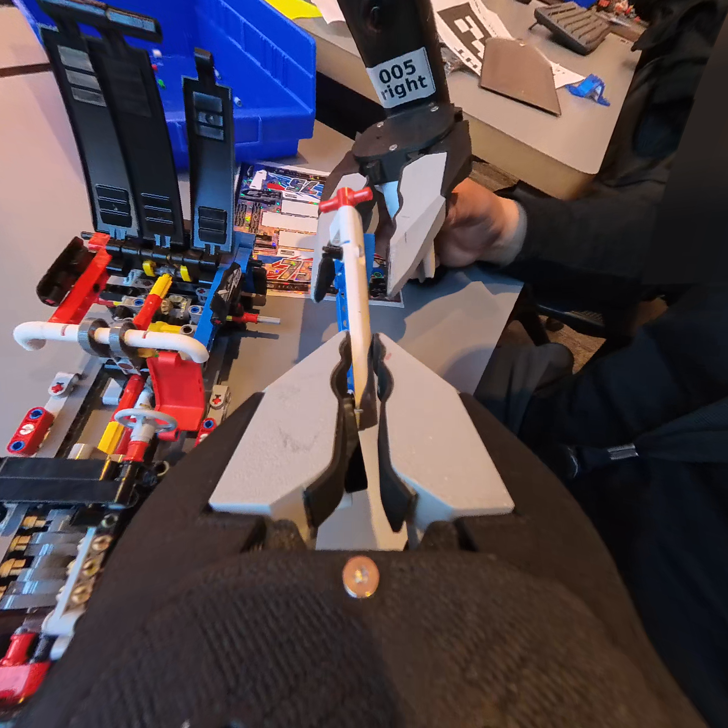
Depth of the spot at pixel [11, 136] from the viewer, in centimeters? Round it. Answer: 28 centimeters
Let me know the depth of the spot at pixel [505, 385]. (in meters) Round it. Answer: 0.33 meters
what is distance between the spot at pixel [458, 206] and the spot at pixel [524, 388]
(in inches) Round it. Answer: 8 inches
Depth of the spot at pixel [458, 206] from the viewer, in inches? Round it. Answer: 9 inches
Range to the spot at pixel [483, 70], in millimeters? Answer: 412 millimeters
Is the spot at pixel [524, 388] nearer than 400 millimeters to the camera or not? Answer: yes
